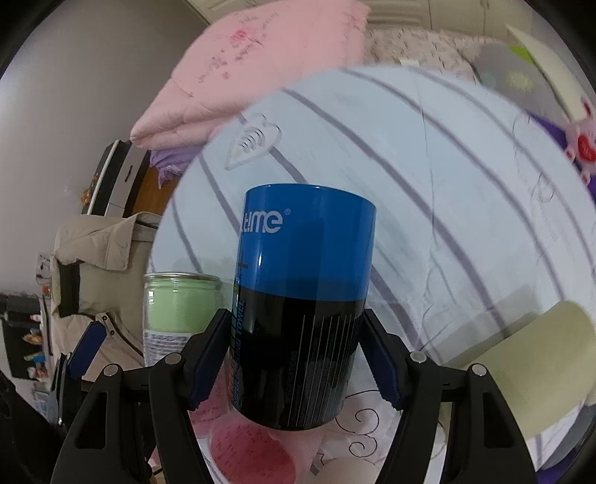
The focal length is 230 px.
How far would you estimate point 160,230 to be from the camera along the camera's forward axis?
256 millimetres

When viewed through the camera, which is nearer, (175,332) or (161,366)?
(161,366)

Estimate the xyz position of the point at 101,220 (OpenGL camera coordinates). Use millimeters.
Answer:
(-485, 86, -426)

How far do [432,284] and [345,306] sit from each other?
0.086 metres

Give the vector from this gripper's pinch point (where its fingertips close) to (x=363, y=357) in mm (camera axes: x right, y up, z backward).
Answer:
(48, -36, -16)

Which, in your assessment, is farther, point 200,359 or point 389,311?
point 389,311

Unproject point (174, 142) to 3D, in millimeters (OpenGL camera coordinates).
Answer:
(-491, 462, -768)

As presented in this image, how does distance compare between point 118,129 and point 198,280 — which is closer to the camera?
point 198,280

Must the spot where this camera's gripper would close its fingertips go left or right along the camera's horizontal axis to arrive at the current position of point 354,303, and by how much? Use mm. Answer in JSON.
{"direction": "right", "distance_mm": 25}

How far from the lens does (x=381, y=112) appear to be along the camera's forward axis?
16.9 cm

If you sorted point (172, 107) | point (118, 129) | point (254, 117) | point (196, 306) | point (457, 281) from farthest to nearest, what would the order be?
point (118, 129) > point (172, 107) > point (254, 117) > point (196, 306) > point (457, 281)

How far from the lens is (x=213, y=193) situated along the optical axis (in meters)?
0.225

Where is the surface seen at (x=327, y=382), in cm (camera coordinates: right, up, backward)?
(1.5, -5.8, -9.2)

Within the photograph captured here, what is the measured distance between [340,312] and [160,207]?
156.1 centimetres

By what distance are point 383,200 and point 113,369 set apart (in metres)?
0.189

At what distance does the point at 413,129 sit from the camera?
15.6 centimetres

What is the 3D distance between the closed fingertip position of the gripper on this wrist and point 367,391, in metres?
0.081

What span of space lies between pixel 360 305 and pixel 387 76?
23.0 cm

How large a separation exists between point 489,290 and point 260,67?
0.731 m

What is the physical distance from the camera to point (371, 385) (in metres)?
0.139

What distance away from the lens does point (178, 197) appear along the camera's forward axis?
0.251 metres

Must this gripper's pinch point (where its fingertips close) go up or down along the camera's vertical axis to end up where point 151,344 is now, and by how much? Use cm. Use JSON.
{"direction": "down", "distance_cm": 3.2}

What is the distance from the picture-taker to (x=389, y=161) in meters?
0.161

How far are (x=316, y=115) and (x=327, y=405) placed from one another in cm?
23.1

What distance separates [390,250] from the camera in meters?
0.151

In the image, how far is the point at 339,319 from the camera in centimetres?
9.1

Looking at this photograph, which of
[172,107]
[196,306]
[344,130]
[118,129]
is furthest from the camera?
[118,129]
